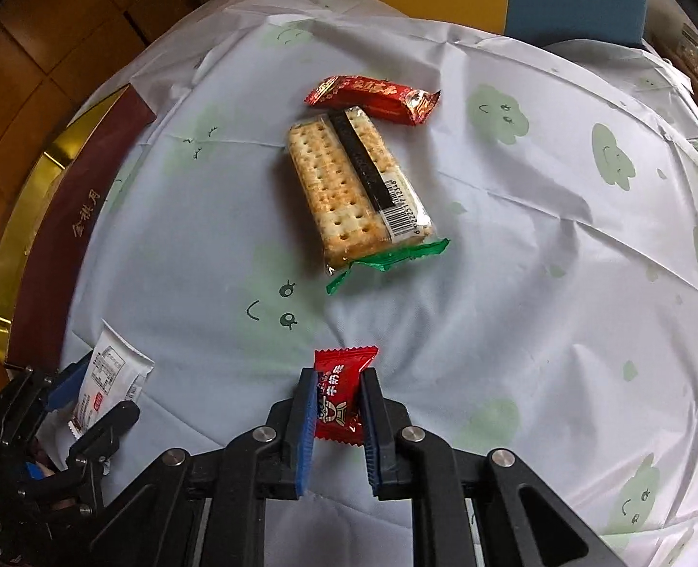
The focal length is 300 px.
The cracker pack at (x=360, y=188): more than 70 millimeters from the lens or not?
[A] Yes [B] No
A
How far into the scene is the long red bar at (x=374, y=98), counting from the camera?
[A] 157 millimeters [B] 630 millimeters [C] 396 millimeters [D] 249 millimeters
A
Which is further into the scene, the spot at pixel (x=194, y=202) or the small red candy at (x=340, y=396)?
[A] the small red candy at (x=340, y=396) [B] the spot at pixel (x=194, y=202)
B
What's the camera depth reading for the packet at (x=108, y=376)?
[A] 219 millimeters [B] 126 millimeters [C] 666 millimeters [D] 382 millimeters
B
